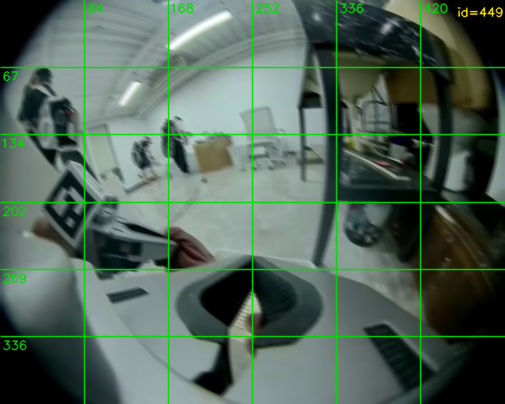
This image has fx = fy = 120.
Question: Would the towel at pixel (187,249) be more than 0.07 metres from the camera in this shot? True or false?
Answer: True

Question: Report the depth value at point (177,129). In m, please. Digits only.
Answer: 2.30

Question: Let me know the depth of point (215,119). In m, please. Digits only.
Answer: 2.76

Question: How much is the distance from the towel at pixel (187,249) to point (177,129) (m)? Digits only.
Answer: 3.14

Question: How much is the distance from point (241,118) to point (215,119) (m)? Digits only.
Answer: 0.74

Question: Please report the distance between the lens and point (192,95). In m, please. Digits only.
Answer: 2.55

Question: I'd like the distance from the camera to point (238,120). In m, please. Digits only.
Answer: 2.63

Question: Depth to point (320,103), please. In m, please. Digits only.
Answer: 0.82

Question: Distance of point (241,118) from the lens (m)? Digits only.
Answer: 2.59

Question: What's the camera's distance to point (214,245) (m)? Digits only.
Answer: 0.65

